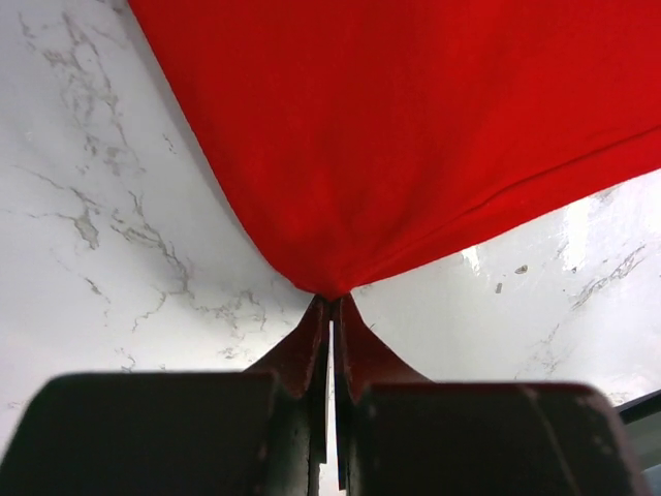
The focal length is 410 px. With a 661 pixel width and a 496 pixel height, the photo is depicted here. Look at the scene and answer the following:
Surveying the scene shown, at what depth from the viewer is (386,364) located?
0.272 ft

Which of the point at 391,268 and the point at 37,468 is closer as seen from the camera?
the point at 37,468

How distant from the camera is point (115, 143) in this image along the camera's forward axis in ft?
0.33

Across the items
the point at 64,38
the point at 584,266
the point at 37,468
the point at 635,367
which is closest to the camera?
the point at 37,468

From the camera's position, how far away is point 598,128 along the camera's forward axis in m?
0.13

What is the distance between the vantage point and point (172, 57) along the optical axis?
3.59 inches

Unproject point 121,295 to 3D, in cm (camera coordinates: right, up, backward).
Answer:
(-6.9, -1.5, -13.0)

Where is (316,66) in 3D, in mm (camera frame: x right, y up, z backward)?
(-5, 45, -100)

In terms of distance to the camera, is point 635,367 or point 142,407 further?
point 635,367

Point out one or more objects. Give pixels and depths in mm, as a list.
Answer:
- red t-shirt (413, 134): 117 mm

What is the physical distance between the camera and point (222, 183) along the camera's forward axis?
11.3cm

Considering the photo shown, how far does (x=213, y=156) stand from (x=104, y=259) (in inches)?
1.89

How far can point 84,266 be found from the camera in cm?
12.1

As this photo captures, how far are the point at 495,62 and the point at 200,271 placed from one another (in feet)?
0.35

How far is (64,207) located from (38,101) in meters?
0.03

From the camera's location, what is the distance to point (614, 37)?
11.3 cm

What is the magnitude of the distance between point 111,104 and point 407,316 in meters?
0.13

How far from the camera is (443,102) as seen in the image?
11.3 cm
